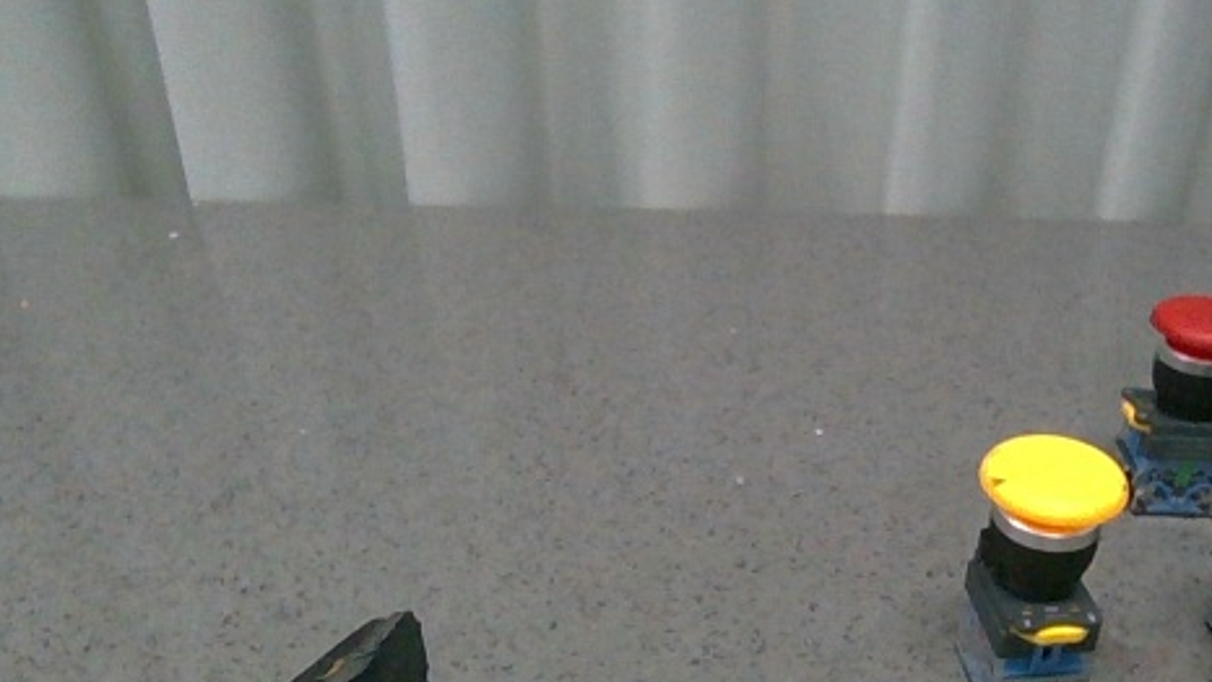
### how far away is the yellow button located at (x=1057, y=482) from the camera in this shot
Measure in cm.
27.0

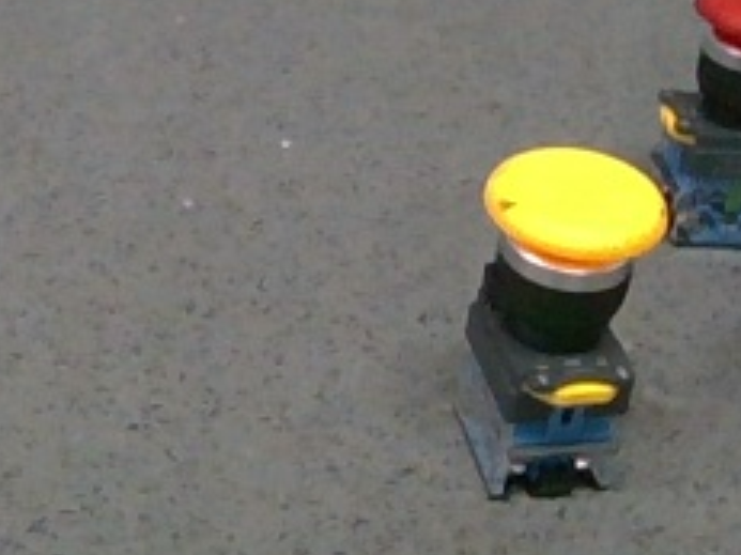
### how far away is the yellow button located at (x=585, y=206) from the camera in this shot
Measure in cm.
27.0

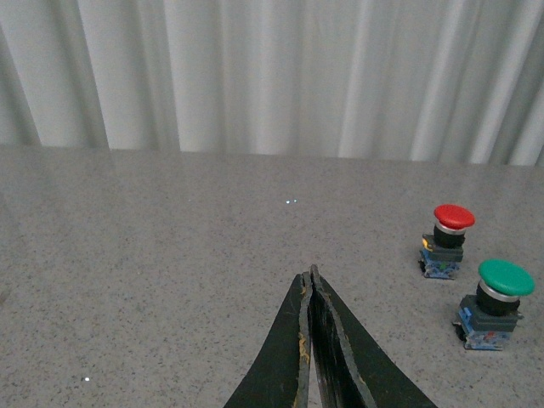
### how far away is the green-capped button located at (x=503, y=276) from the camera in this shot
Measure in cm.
26.0

